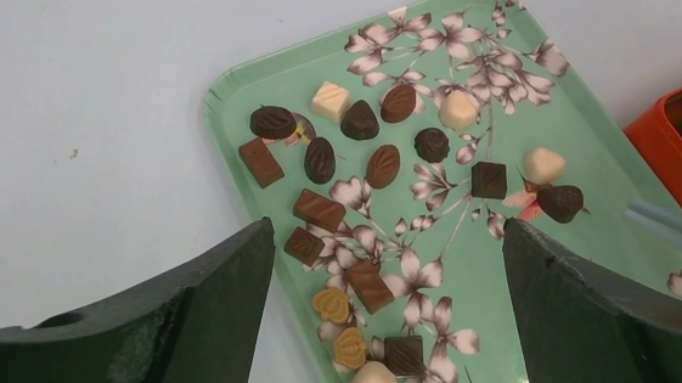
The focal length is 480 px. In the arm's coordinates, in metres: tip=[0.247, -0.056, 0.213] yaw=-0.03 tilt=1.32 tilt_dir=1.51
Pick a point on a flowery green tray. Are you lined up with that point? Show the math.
Flowery green tray: at (471, 39)
Going straight down, the gripper lands at: (361, 320)
Offset right in the image ≈ 0.097 m
Offset up in the image ≈ 0.253 m
Image right, in the arm's axes = (cos(yaw), sin(yaw)) = (cos(-0.03), sin(-0.03)) = (1.000, -0.030)
Image up, in the arm's axes = (-sin(yaw), cos(yaw)) = (0.030, 1.000)
Move = offset right · image right + offset up · image up = 0.097 · (1.000, -0.030) + 0.253 · (0.030, 1.000) = (0.105, 0.250) m
New position = tip + move = (0.247, -0.056) + (0.105, 0.250) = (0.352, 0.194) m
Distance to move = √(0.105² + 0.250²) = 0.271 m
Lined up (within 0.02 m)? 0.271 ≥ 0.02, so no
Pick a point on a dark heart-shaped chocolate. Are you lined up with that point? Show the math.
Dark heart-shaped chocolate: at (360, 124)
Going straight down, the gripper lands at: (361, 320)
Offset right in the image ≈ -0.004 m
Offset up in the image ≈ 0.147 m
Image right, in the arm's axes = (cos(yaw), sin(yaw)) = (cos(-0.03), sin(-0.03)) = (1.000, -0.030)
Image up, in the arm's axes = (-sin(yaw), cos(yaw)) = (0.030, 1.000)
Move = offset right · image right + offset up · image up = -0.004 · (1.000, -0.030) + 0.147 · (0.030, 1.000) = (0.000, 0.147) m
New position = tip + move = (0.247, -0.056) + (0.000, 0.147) = (0.247, 0.091) m
Distance to move = √(0.000² + 0.147²) = 0.147 m
Lined up (within 0.02 m)? 0.147 ≥ 0.02, so no
